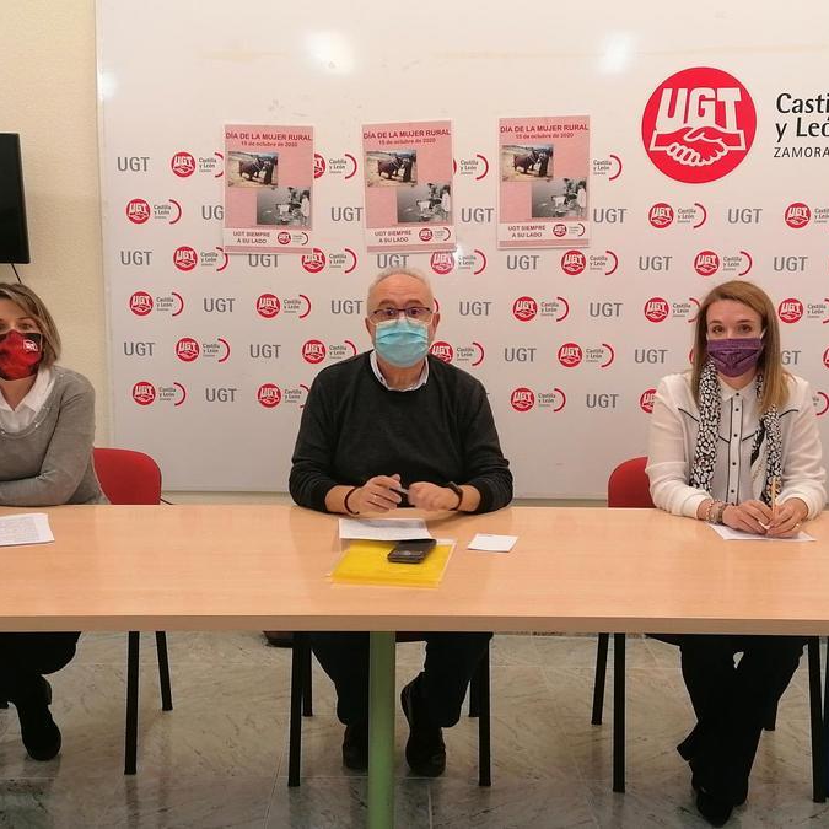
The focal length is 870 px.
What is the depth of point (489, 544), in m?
2.010
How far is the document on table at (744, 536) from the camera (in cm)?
209.8
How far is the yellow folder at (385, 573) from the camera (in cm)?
178.3
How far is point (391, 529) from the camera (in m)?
2.088
